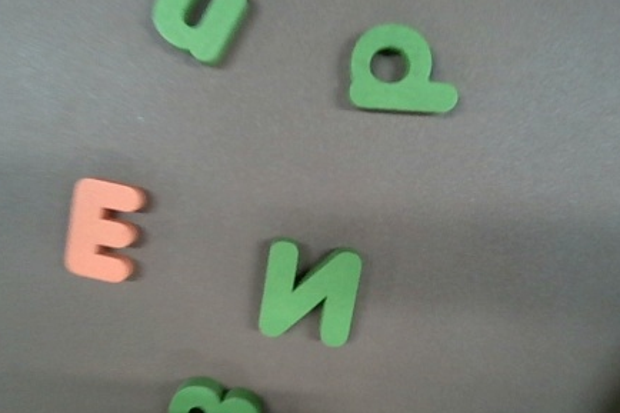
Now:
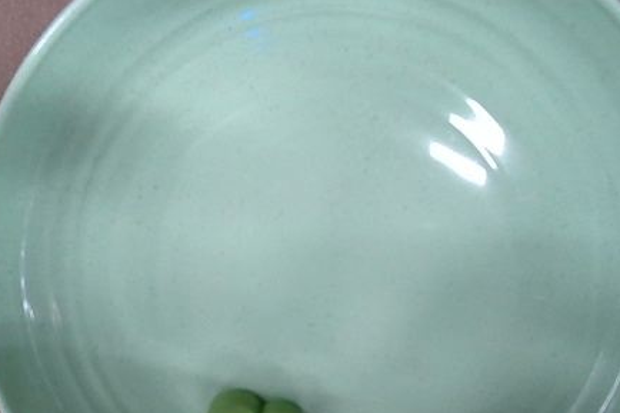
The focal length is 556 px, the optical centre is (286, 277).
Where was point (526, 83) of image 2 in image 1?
out of view
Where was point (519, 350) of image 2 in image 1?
out of view
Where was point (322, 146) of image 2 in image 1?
out of view
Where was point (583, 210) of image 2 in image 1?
out of view
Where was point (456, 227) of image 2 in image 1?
out of view
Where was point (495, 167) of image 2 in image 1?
out of view
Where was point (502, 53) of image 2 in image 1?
out of view
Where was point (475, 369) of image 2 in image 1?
out of view
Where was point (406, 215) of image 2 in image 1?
out of view
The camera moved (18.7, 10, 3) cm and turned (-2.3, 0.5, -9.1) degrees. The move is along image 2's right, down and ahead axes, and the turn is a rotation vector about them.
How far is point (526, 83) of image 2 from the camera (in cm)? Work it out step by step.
Match in image 1: out of view, so can't triangulate
Estimated depth ≈ 14.4 cm
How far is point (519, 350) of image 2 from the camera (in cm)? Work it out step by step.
Match in image 1: out of view, so can't triangulate
Estimated depth ≈ 16.6 cm
